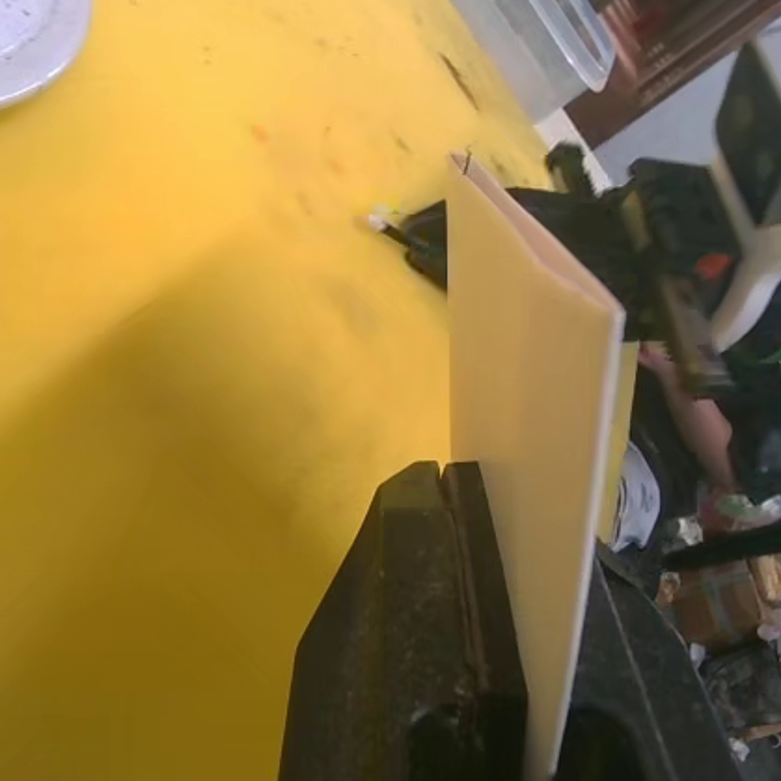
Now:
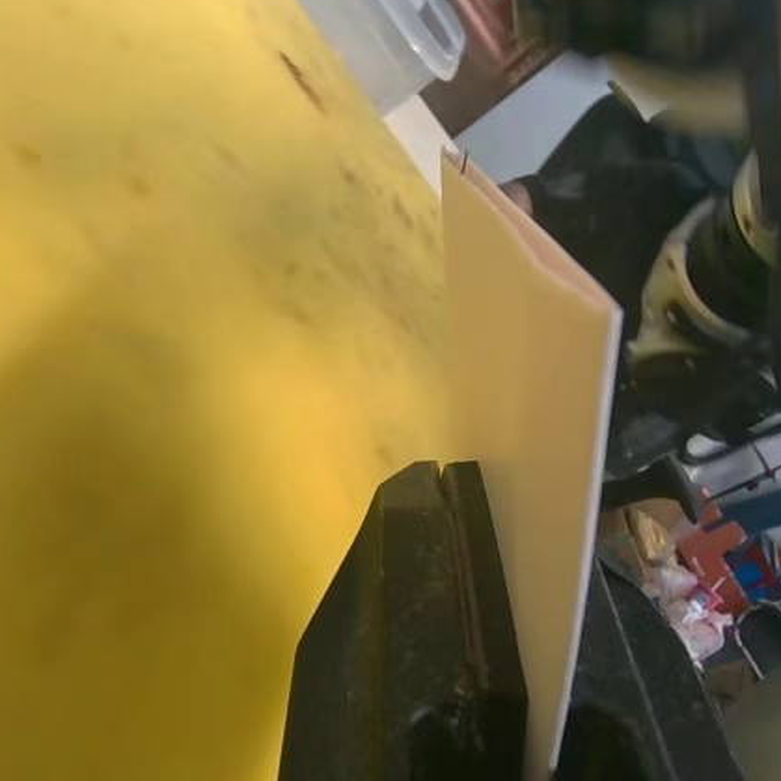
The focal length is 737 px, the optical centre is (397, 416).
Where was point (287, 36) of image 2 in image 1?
[448, 40]
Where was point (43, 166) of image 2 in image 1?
[266, 139]
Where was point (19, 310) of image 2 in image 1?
[251, 249]
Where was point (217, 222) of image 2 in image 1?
[393, 199]
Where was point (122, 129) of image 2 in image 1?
[321, 114]
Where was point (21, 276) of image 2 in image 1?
[252, 224]
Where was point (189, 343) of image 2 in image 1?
[372, 295]
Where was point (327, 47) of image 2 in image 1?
[483, 55]
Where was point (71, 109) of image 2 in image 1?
[284, 95]
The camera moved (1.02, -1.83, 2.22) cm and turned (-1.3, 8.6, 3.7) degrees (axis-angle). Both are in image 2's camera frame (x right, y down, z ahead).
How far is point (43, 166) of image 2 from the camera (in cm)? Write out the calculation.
Match in image 1: (266, 139)
Lens distortion: small
With the camera's turn undone = (266, 139) rotated by (1.3, -8.6, -3.7) degrees = (127, 121)
Shift in x = 127 - 43 = 84 px
Pixels from centre = 127 - 397 = -270 px
Depth = (focal length · move right - pixels from centre · move ahead) / shift = (737 · 1.02 - (-270) · 2.22) / 84 = (751.74 - (-599.4)) / 84 = 1351.14 / 84 = 16.1 cm
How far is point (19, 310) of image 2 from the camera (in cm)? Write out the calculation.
Match in image 1: (251, 249)
Lens distortion: small
With the camera's turn undone = (251, 249) rotated by (1.3, -8.6, -3.7) degrees = (119, 238)
Shift in x = 119 - 19 = 100 px
Pixels from centre = 119 - 397 = -278 px
Depth = (focal length · move right - pixels from centre · move ahead) / shift = (737 · 1.02 - (-278) · 2.22) / 100 = (751.74 - (-617.16)) / 100 = 1368.9 / 100 = 13.7 cm
